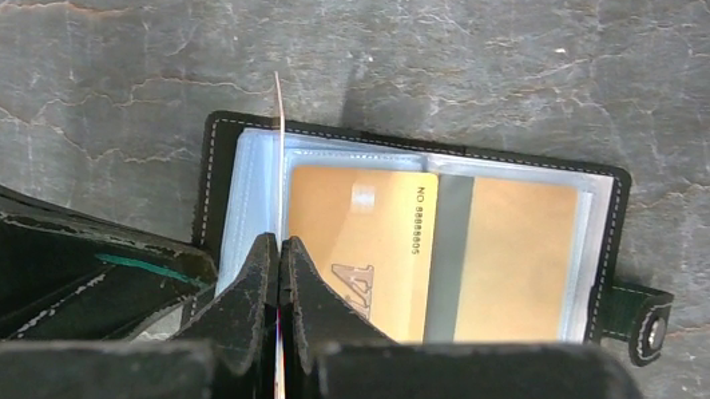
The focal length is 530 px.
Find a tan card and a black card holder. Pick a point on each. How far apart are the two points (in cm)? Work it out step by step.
Tan card: pixel (522, 220), depth ≈ 19.4 cm
Black card holder: pixel (629, 313), depth ≈ 18.3 cm
Offset in the image plane ≈ 4.6 cm
Depth offset = 19.4 - 18.3 = 1.1 cm
Total distance = √(offset in the image plane² + depth offset²) = √(4.6² + 1.1²) = 4.7 cm
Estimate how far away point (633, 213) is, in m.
0.190
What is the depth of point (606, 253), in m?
0.192
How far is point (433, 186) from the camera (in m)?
0.200
